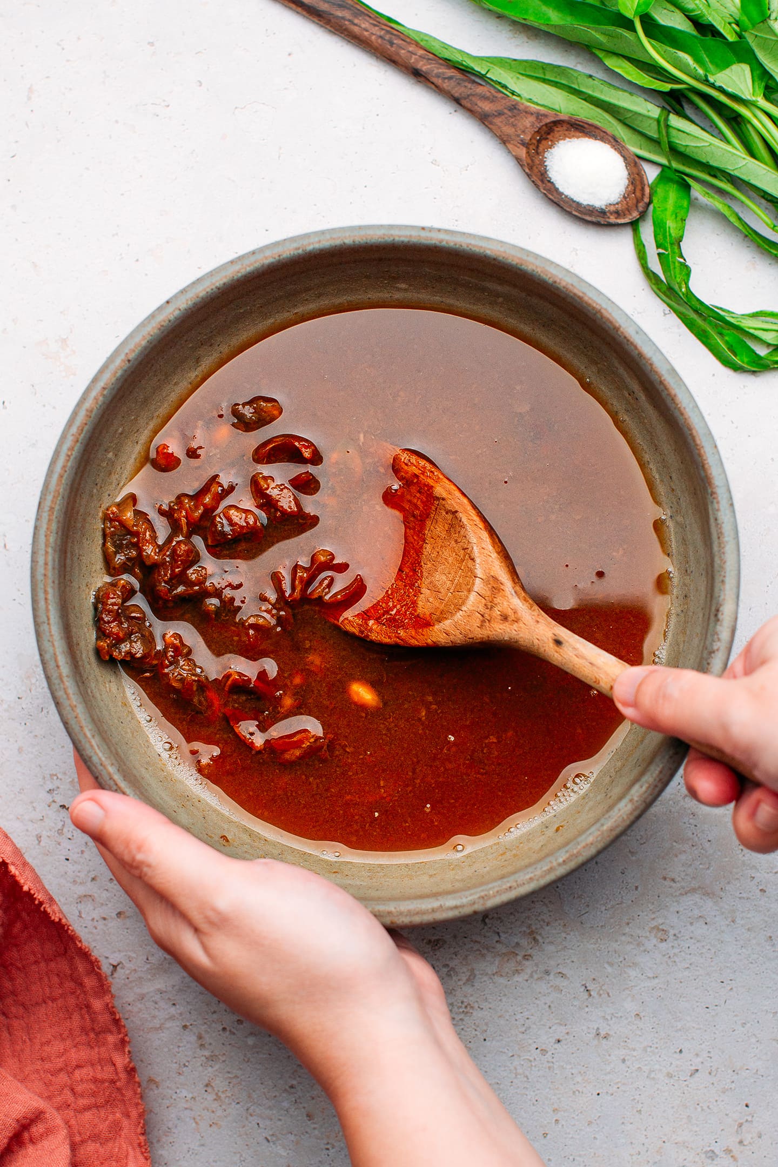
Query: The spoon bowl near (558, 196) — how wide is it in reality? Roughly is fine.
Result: Approximately 0.03 meters
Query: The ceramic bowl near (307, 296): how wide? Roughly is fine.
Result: Approximately 0.24 meters
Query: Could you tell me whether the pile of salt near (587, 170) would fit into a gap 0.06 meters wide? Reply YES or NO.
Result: YES
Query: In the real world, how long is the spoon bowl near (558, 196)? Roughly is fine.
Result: Approximately 0.05 meters
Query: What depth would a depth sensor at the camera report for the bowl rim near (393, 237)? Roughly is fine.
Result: Approximately 0.36 meters
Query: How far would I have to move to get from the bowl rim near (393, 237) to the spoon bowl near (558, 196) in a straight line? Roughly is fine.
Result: Approximately 0.08 meters
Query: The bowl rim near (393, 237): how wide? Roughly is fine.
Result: Approximately 0.22 meters
